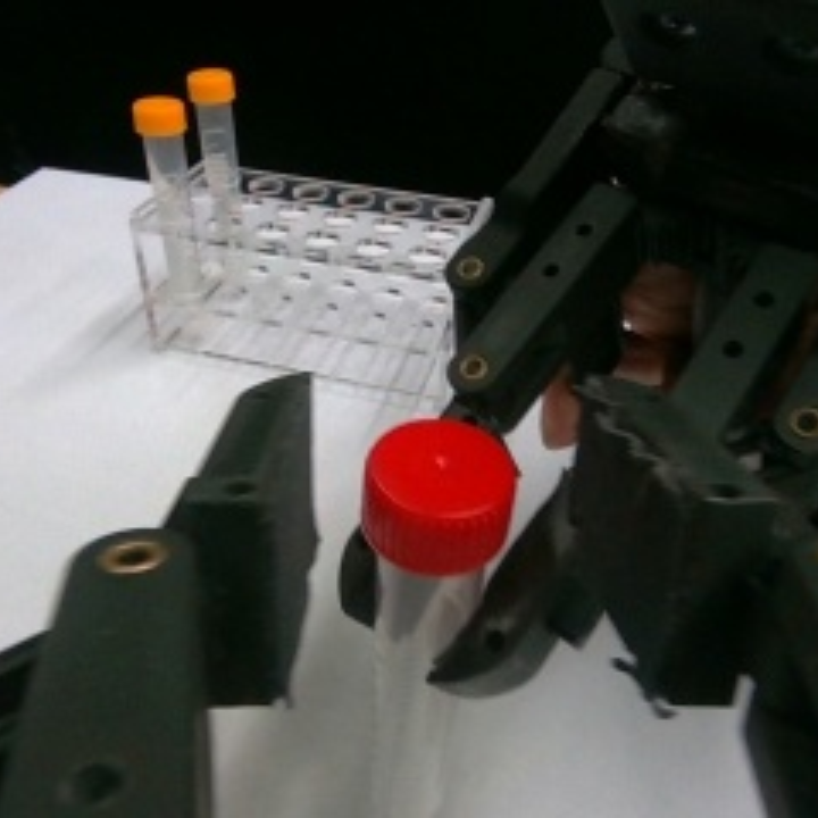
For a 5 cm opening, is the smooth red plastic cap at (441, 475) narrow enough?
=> Yes
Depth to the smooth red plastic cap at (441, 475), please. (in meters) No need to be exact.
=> Roughly 0.10 m
